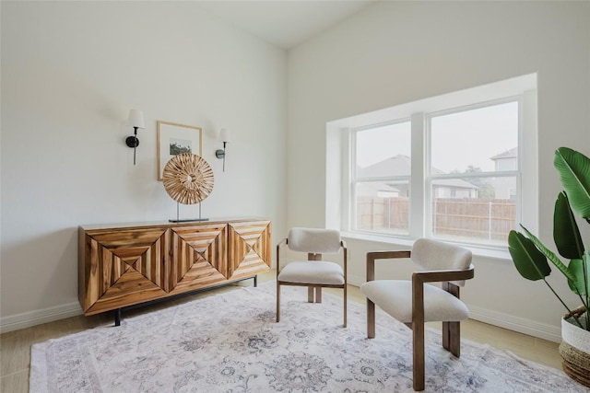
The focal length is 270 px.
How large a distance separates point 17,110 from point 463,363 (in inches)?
151

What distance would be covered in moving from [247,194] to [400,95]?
2252 mm

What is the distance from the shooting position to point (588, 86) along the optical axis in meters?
1.95

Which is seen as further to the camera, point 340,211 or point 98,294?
point 340,211

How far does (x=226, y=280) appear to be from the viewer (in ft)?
9.53

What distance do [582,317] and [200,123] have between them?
3.75 metres

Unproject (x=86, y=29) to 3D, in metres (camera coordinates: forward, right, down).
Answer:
(2.52, -1.93, -1.54)

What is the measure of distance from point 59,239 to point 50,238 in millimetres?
62

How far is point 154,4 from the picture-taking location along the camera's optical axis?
2938mm

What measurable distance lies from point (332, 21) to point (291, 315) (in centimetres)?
356

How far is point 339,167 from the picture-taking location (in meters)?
3.98

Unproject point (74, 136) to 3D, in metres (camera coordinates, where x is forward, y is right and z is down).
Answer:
(2.47, -2.00, -0.54)

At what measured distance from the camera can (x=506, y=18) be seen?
2299 mm

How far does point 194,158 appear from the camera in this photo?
2930mm

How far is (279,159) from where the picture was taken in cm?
418

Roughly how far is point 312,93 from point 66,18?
2.72 m

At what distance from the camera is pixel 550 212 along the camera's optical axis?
2109mm

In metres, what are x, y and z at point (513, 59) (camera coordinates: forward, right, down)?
(2.26, 1.82, -1.14)

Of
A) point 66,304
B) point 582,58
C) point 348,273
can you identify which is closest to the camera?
point 582,58

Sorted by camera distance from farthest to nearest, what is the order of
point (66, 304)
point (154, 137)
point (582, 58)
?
point (154, 137) → point (66, 304) → point (582, 58)

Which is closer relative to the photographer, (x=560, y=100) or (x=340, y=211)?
(x=560, y=100)

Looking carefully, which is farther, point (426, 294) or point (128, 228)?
point (128, 228)

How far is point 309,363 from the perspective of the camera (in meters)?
1.78
